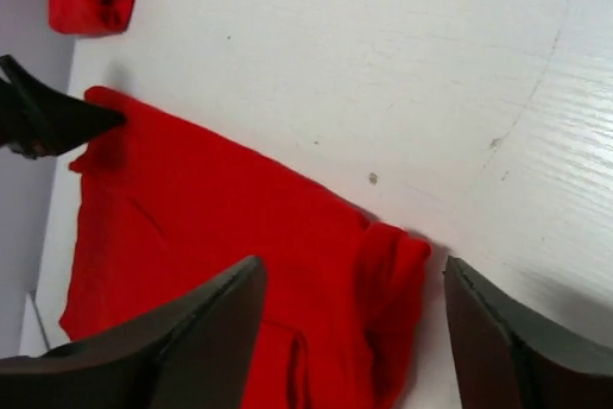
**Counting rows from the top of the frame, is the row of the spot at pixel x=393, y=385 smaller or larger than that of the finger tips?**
larger

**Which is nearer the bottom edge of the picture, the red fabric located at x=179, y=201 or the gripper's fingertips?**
the gripper's fingertips

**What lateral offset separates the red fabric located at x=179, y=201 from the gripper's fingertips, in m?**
left by 0.169 m

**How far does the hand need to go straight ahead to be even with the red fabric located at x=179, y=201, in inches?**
7.4 in

